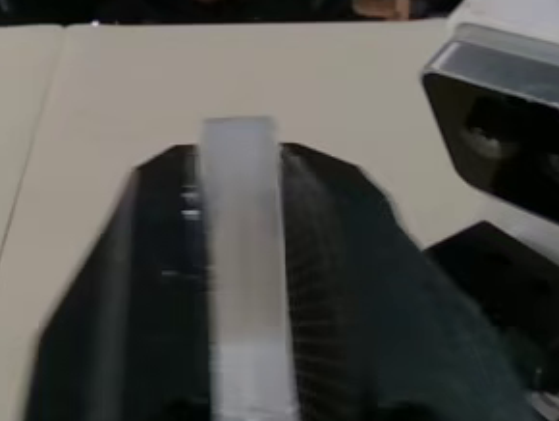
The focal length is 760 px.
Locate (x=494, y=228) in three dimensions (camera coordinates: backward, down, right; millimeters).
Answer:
(-197, 4, 52)

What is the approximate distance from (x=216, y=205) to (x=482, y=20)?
3.57 inches

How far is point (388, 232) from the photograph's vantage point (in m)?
0.082

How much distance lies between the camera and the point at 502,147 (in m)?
0.162

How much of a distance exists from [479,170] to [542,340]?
0.122 ft

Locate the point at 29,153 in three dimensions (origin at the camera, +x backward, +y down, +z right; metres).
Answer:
(-0.482, -0.036, -0.163)

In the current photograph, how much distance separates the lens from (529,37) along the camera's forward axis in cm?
15.1

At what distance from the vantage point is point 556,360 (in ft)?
0.561

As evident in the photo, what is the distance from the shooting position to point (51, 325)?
0.254ft

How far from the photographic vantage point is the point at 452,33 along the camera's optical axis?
16.0 cm

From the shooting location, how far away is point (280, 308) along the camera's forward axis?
0.278 feet

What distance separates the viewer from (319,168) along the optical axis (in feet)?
0.301

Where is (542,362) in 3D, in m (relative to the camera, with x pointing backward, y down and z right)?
(-0.170, 0.030, 0.053)

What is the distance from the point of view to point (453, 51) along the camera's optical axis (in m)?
0.157
